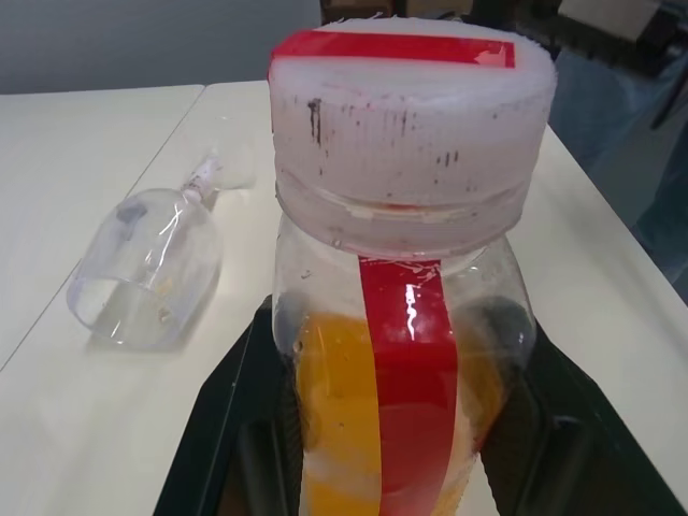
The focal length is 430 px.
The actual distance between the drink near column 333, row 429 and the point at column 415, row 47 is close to 6 cm.
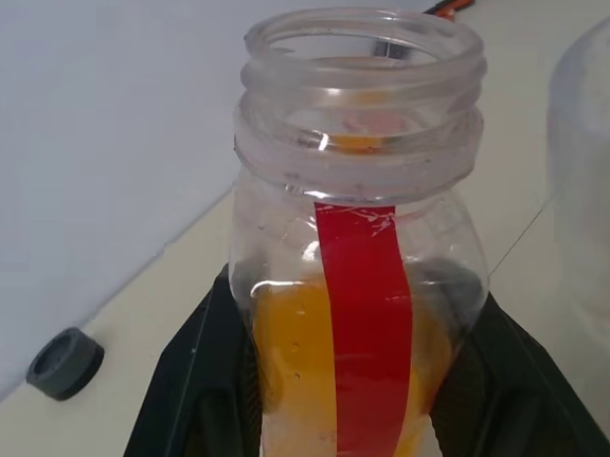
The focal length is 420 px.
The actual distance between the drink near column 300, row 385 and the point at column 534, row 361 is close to 4 cm.
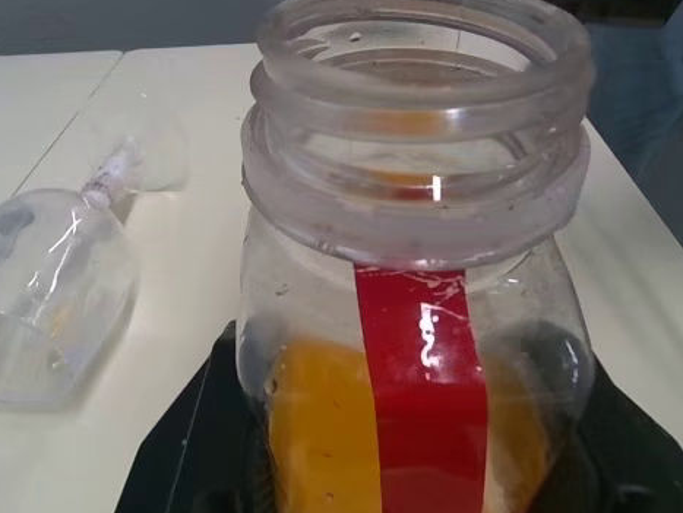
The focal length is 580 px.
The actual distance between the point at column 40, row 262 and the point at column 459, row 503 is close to 23 cm.
